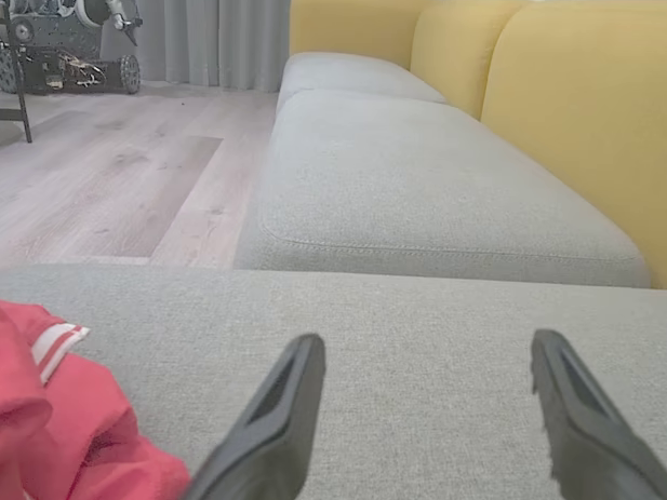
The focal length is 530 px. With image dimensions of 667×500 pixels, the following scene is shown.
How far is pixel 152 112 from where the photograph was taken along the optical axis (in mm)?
2760

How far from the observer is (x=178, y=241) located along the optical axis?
1.413 m

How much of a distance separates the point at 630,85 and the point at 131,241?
115.8 cm

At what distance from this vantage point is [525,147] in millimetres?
1244

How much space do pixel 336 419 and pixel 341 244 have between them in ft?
1.195

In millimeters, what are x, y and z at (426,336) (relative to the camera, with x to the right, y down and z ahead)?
(66, 62, 371)

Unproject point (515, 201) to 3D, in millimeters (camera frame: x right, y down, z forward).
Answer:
(259, -71, 738)

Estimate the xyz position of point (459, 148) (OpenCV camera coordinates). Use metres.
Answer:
(0.236, -0.191, 0.985)

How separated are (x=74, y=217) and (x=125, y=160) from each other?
0.561m

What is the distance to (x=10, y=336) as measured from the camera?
8.58 inches

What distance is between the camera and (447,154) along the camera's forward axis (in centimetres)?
93.5

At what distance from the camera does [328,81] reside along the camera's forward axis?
70.79 inches

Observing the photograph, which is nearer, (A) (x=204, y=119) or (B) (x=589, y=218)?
(B) (x=589, y=218)

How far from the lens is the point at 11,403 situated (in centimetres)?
18.8

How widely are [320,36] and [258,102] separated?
66.0cm

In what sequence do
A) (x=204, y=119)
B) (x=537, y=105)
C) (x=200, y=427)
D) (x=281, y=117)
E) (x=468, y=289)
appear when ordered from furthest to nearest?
(x=204, y=119)
(x=281, y=117)
(x=537, y=105)
(x=468, y=289)
(x=200, y=427)

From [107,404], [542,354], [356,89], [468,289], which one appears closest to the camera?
[542,354]

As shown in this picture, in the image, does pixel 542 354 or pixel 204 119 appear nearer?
pixel 542 354

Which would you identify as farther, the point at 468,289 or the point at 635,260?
the point at 635,260

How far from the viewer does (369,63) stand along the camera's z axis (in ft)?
7.923

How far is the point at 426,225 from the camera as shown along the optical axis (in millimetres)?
666

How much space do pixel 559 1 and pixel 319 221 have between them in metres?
1.031

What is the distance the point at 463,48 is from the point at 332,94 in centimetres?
62.2
